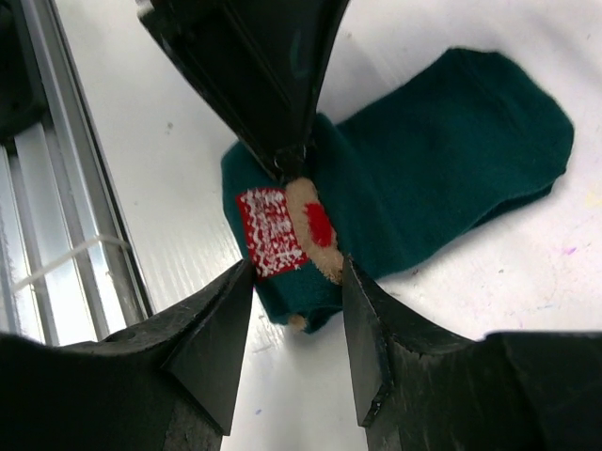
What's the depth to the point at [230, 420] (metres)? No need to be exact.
0.11 metres.
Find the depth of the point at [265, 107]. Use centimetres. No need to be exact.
14 centimetres.
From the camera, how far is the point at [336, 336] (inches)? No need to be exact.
7 inches.
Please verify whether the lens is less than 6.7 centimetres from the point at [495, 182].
No.
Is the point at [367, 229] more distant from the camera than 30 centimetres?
No.
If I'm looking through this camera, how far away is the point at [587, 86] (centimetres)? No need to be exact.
17 centimetres.
